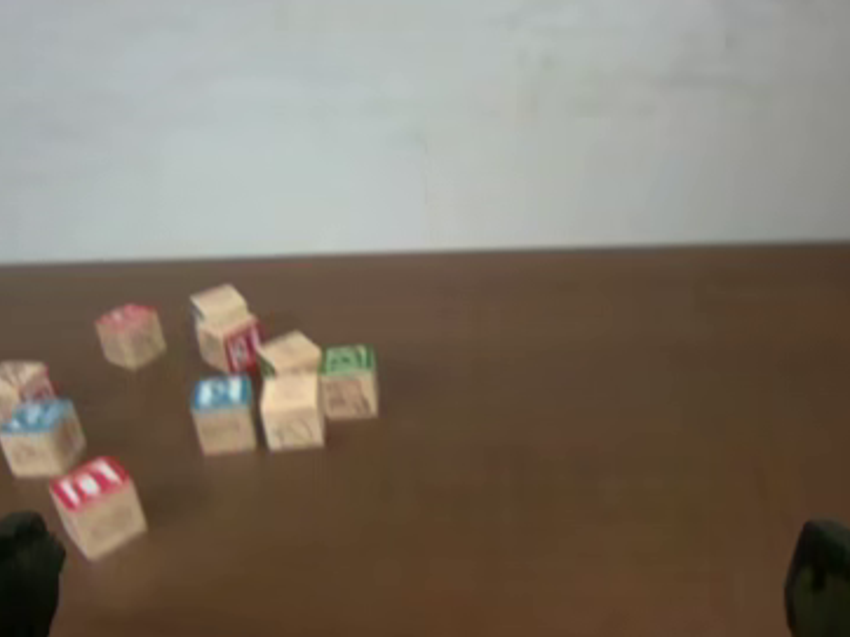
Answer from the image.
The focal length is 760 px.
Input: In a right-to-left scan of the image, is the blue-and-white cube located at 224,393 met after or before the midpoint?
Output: after
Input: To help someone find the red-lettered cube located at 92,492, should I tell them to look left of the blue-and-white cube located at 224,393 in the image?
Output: yes
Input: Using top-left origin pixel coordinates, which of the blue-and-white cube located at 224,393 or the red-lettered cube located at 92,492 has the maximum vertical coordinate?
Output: the red-lettered cube
